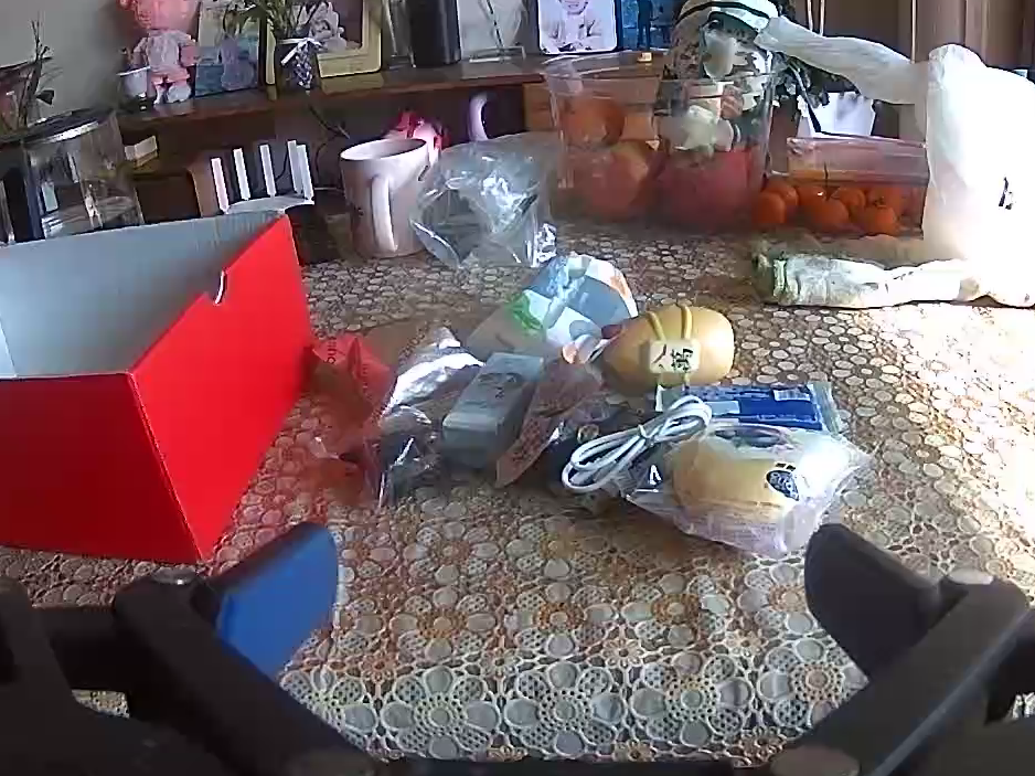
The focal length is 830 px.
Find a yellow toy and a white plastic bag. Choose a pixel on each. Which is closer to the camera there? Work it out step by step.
Yellow toy: at (682, 344), depth ≈ 45.8 cm
White plastic bag: at (1002, 184), depth ≈ 55.8 cm
Comparison: 45.8 < 55.8
Answer: yellow toy
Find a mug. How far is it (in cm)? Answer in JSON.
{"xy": [384, 195], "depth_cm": 67.8}
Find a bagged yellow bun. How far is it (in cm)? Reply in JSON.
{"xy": [748, 482], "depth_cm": 33.3}
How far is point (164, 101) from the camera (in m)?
2.010
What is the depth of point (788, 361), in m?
0.513
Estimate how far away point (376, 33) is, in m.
2.008
